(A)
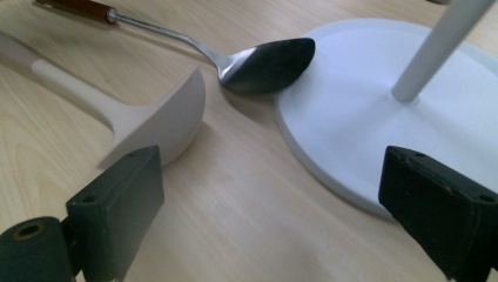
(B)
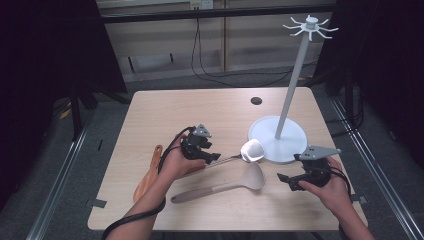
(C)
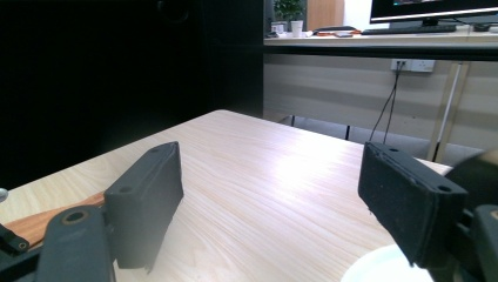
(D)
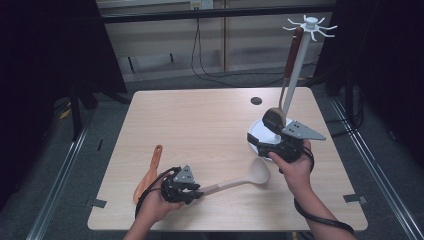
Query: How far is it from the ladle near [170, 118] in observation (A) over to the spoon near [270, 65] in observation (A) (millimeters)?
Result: 96
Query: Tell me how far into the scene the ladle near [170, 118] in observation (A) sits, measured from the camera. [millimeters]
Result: 139
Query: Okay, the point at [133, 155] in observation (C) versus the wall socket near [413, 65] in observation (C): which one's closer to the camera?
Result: point at [133, 155] in observation (C)
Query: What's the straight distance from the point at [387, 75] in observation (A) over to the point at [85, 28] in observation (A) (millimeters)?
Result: 301
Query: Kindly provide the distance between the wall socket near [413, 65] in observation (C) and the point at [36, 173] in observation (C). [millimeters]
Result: 1764
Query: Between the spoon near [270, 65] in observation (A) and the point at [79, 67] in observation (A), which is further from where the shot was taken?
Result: point at [79, 67] in observation (A)
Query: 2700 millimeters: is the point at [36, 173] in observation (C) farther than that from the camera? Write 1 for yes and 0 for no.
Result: 0
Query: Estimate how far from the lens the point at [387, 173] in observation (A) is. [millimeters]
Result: 93
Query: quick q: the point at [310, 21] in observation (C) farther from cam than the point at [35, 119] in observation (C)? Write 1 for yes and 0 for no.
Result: 1
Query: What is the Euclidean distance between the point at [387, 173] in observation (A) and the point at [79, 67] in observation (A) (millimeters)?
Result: 264
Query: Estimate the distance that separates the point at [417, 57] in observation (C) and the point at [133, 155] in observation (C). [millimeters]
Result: 951
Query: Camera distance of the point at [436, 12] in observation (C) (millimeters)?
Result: 1337
